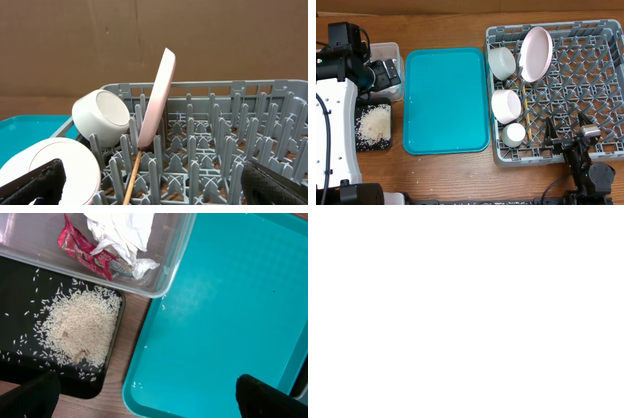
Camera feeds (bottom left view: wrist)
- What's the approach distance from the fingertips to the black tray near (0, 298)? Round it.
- The black tray near (0, 298): 0.21 m.
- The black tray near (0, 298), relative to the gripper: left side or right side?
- Left, as far as I can tell.
